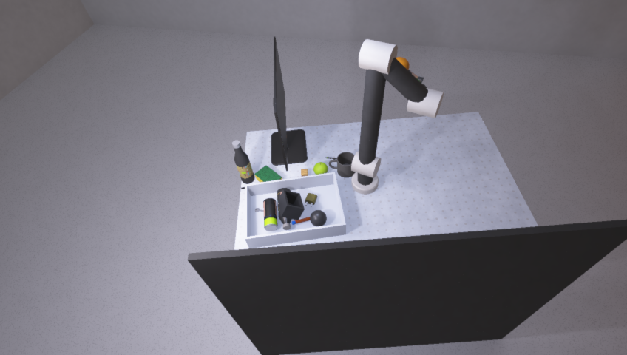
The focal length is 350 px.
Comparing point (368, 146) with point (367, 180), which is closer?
point (368, 146)

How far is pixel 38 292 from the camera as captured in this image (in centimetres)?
206.9

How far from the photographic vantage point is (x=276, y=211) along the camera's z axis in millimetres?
1414

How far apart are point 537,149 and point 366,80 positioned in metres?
1.956

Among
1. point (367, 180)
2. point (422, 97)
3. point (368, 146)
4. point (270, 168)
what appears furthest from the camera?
point (270, 168)

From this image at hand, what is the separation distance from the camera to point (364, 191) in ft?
4.807

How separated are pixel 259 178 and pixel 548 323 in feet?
5.281

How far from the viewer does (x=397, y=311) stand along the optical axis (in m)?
1.335

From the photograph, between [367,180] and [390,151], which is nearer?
[367,180]

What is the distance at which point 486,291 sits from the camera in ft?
3.988

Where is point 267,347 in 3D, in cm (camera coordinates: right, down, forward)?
(-21.7, 80.2, 165.0)

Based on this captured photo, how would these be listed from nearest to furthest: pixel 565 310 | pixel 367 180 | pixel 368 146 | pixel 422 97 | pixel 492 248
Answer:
1. pixel 492 248
2. pixel 422 97
3. pixel 368 146
4. pixel 367 180
5. pixel 565 310

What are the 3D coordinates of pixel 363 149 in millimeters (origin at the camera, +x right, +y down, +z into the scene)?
(189, -105, 1326)

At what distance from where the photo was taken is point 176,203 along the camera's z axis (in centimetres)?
241.5

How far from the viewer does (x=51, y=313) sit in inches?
77.98

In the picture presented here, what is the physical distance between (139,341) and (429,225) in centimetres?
160.6

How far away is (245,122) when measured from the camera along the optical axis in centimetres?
289.2

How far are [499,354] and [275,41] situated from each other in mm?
1790

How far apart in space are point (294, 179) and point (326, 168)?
15.7 centimetres

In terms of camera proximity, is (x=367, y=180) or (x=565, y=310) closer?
(x=367, y=180)

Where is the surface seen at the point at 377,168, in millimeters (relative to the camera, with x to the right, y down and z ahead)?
(258, -34, 1413)

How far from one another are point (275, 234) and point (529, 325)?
4.643ft

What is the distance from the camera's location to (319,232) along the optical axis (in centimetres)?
133.2
